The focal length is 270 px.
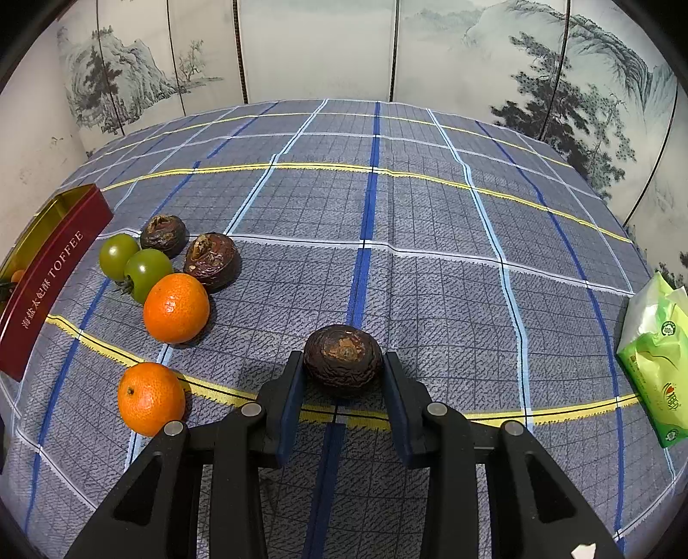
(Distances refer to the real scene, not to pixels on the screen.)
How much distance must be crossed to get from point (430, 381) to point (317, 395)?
56mm

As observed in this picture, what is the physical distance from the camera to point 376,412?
112 millimetres

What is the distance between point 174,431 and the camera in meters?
0.06

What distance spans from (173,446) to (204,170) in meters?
0.30

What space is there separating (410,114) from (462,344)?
0.43 metres

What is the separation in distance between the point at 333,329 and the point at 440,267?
9.0 cm

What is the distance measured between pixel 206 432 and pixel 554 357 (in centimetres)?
18.6

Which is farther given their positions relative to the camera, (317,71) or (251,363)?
(317,71)

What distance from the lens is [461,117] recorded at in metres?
0.42

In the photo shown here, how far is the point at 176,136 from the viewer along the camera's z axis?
36.5 centimetres

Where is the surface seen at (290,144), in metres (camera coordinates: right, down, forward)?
(-0.064, -0.182, 0.286)

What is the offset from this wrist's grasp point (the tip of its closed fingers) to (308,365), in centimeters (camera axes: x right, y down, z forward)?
(-1.6, -0.5, -2.1)

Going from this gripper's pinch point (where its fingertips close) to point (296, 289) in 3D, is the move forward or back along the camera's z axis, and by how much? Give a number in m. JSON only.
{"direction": "forward", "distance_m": 0.025}

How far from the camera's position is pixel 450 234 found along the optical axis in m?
0.19

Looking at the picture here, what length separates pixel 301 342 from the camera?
13.5cm

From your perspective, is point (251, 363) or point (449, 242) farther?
point (449, 242)

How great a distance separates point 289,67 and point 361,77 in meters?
0.24

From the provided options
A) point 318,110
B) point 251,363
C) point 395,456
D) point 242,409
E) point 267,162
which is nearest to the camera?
point 242,409

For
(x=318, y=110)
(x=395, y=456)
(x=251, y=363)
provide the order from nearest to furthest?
(x=395, y=456) < (x=251, y=363) < (x=318, y=110)

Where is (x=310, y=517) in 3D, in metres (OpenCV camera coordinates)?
(-0.014, 0.097, 0.082)

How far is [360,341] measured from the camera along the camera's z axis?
0.11 meters

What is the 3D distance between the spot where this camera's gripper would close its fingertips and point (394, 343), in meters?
0.03

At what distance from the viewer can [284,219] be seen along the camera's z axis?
0.639ft

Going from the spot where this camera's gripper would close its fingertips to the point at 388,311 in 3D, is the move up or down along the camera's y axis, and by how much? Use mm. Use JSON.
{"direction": "up", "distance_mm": 25}

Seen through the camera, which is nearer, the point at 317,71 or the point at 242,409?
the point at 242,409

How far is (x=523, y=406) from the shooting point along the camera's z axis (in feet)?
0.36

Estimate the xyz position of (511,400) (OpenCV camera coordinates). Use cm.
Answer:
(9.1, 5.8, 11.2)
